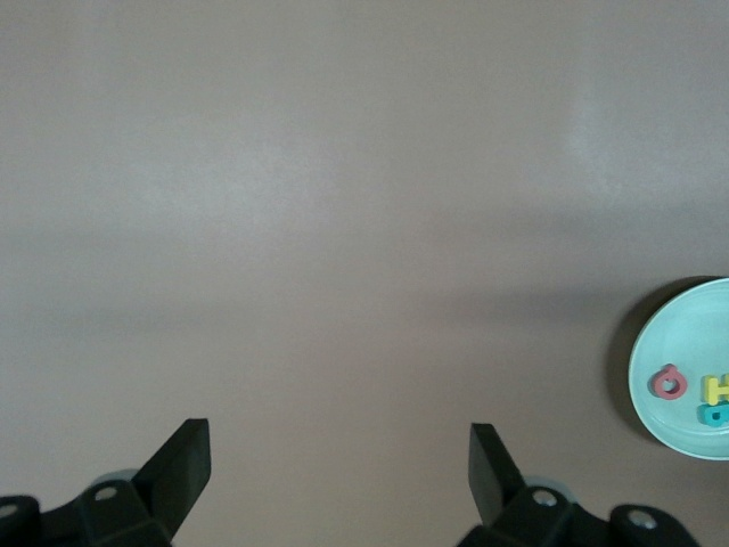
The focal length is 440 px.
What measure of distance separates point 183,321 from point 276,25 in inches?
13.22

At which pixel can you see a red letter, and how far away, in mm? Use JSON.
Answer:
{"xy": [668, 383], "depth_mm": 476}

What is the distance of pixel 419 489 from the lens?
524 millimetres

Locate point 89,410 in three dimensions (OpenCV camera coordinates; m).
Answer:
(-0.342, 0.162, 0.537)

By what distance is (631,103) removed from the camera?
0.436 meters

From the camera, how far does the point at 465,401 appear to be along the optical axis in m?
0.502

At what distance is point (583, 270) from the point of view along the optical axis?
46.7 cm

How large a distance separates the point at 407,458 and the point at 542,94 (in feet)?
1.395

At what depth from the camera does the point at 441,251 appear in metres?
0.475

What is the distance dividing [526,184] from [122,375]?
511 mm

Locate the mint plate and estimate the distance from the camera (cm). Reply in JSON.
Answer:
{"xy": [671, 342], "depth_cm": 47.1}

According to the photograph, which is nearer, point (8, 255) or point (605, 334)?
point (605, 334)

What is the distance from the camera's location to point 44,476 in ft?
1.827

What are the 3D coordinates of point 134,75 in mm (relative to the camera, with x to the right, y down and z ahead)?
(-248, -215, 465)

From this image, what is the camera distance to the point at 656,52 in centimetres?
42.7

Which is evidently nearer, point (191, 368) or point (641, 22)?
point (641, 22)

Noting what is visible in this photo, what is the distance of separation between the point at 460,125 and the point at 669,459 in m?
0.442

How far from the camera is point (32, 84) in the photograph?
47.4cm

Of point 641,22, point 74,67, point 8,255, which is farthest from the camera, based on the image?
point 8,255
